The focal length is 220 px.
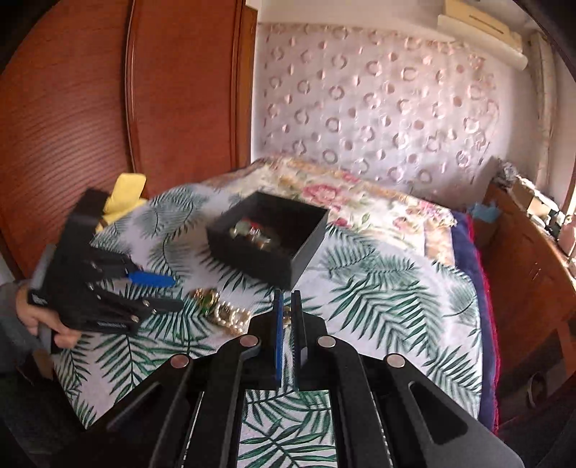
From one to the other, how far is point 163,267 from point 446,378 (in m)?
0.395

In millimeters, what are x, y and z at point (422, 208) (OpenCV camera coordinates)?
(798, -202, 1122)

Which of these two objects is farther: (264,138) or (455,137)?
(264,138)

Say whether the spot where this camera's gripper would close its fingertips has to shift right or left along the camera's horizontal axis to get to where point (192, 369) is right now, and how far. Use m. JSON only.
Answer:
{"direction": "left", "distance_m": 0.033}

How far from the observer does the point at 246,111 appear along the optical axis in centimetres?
202.1

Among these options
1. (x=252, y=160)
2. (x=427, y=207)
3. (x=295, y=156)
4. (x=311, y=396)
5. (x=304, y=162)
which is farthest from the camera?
(x=252, y=160)

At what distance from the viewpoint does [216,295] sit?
9.72 inches

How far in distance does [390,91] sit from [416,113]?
0.291 meters

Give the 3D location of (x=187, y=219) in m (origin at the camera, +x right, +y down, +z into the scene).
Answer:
(-0.187, -0.044, 0.387)

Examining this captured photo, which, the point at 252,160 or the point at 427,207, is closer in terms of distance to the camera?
the point at 427,207

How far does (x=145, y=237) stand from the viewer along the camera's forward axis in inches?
13.33

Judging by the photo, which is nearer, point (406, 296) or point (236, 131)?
point (406, 296)

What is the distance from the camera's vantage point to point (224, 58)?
2.978 feet

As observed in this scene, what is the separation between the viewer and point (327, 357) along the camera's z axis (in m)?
0.070

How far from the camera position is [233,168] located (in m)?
1.410

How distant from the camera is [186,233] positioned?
0.353 metres

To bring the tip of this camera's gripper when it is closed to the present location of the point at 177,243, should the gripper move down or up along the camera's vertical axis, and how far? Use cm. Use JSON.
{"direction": "up", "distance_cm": 3.6}

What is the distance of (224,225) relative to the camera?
0.305 metres

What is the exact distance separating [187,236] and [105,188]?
0.732m

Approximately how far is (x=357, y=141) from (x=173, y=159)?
1575 mm

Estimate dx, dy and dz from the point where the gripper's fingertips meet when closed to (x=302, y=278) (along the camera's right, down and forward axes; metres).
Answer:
(0.019, 0.010, 0.157)

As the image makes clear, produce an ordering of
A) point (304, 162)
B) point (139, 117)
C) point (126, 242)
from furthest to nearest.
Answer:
point (304, 162) → point (139, 117) → point (126, 242)

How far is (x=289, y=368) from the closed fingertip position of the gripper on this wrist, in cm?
9.8

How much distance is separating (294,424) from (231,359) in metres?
0.146

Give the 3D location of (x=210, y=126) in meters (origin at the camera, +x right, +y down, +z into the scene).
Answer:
(-0.439, -0.664, 1.088)

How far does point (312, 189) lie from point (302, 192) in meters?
0.092

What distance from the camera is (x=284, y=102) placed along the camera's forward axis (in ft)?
6.195
